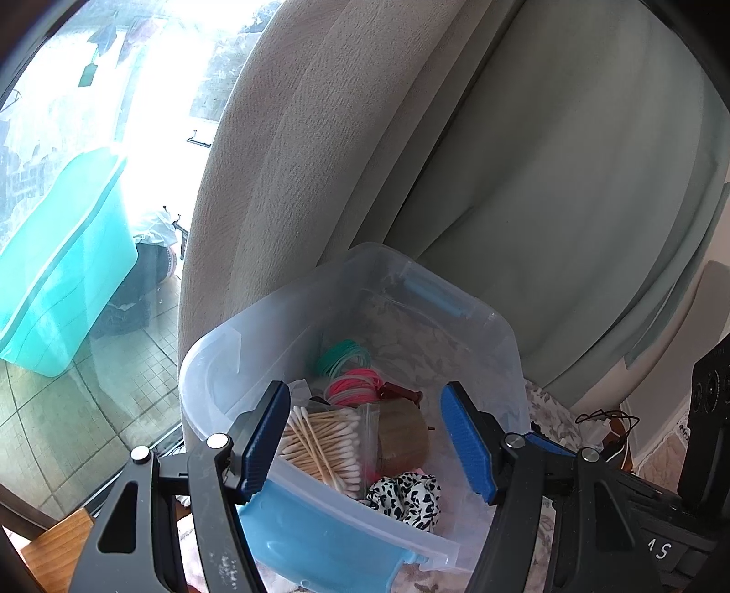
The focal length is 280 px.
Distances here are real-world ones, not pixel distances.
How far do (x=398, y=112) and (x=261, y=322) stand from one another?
0.624 feet

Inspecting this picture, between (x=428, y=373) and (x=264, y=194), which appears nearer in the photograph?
(x=264, y=194)

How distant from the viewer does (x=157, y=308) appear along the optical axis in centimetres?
89.0

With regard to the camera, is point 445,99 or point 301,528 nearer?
point 301,528

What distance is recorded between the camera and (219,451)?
0.069 m

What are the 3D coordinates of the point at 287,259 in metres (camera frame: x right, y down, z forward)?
(-0.050, -0.035, 0.175)

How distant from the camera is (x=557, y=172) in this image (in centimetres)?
32.3

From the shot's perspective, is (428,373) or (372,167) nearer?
(372,167)

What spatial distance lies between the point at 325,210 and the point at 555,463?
0.597 feet

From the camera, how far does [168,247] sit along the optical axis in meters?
0.937

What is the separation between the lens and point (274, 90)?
0.111 metres

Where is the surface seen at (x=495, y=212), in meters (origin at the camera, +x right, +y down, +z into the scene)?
(0.216, -0.167, 0.405)

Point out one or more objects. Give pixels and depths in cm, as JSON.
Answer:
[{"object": "cotton swabs", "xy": [320, 443], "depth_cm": 18.9}]

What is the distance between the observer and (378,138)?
0.167m

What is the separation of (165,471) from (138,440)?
789 mm

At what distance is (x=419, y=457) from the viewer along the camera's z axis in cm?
22.8

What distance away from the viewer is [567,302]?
0.436m

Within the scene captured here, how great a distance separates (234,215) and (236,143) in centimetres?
4.4
